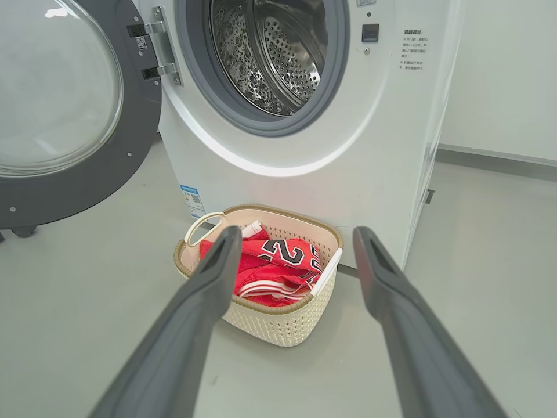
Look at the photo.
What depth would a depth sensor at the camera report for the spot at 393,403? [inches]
16.2
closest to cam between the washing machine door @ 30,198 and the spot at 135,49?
washing machine door @ 30,198
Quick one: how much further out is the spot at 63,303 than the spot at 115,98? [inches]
5.7
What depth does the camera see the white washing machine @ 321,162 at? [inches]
21.4
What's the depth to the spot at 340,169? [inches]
20.6
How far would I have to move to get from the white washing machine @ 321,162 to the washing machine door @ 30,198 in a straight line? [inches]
19.7
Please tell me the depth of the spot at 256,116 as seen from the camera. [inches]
23.2
